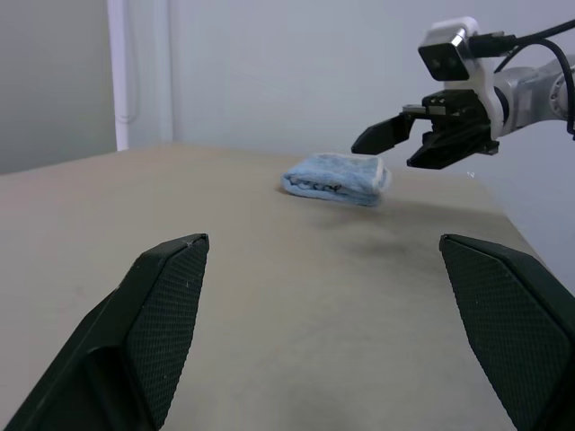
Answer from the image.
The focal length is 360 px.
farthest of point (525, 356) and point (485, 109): Point (485, 109)
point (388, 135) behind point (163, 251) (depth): 27.5 centimeters
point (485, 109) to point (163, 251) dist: 33.2 centimeters
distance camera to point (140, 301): 6.4 centimeters
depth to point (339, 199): 51.3 centimeters
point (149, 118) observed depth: 91.0 centimeters
